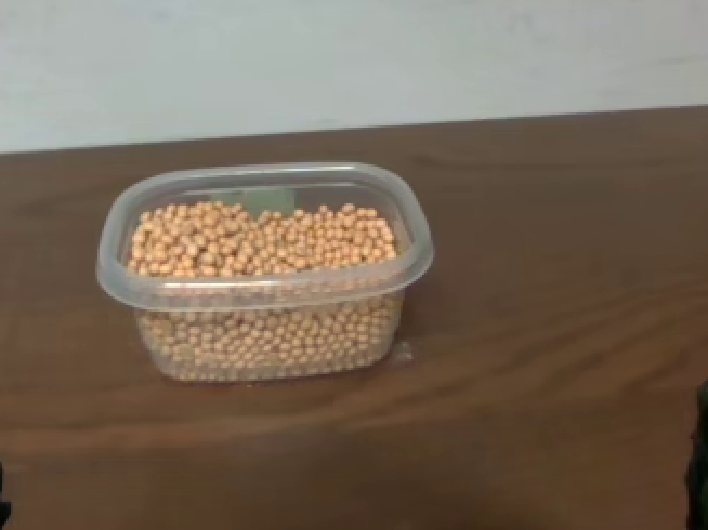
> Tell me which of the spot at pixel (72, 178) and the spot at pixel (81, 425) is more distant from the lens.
spot at pixel (72, 178)
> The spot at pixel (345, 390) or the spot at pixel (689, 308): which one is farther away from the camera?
spot at pixel (689, 308)
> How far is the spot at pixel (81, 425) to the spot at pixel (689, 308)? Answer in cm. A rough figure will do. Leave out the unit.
34
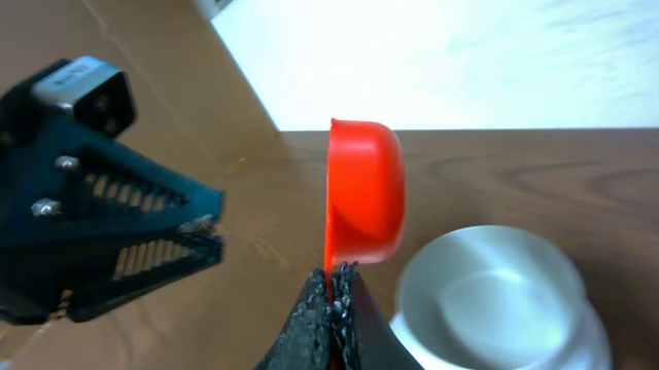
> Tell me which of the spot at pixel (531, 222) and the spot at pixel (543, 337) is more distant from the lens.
spot at pixel (531, 222)
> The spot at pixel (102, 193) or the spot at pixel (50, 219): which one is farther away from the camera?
spot at pixel (102, 193)
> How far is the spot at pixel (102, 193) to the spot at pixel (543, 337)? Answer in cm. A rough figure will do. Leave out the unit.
29
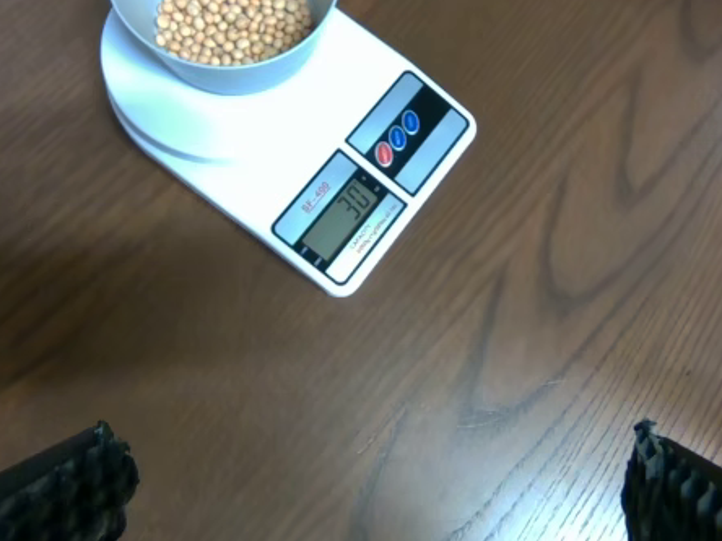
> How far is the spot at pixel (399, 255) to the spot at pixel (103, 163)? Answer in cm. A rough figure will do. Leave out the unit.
19
